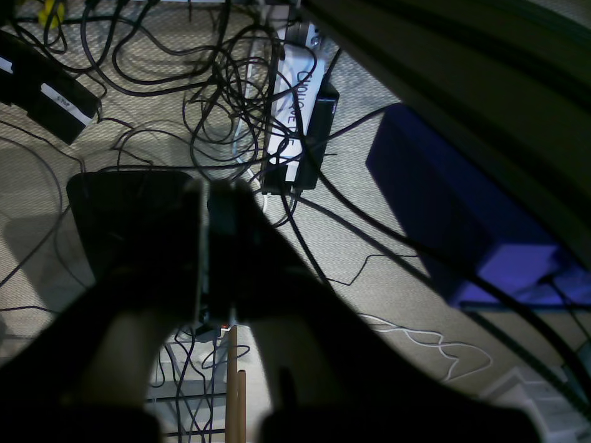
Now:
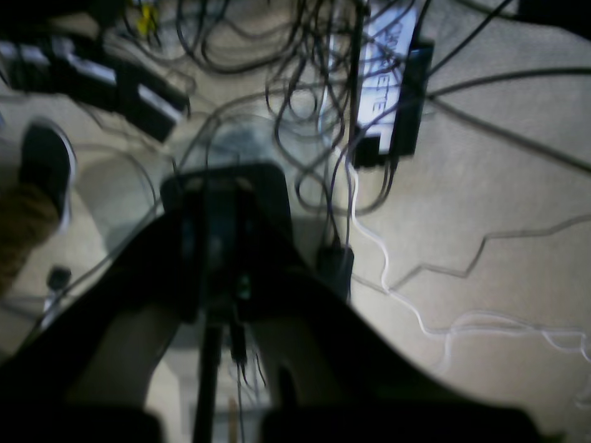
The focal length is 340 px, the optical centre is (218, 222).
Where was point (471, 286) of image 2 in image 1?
[353, 292]
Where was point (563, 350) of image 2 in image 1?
[421, 345]
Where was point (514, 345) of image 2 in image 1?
hidden
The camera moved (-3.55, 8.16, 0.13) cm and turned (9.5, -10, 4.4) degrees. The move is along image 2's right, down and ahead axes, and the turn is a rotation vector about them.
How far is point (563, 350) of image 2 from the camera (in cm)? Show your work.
Same point in image 1: (421, 345)
Lens distortion: too large to triangulate
Estimated depth ≈ 48.4 cm
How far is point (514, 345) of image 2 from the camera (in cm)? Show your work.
Same point in image 1: hidden, so can't triangulate
Estimated depth ≈ 49.5 cm
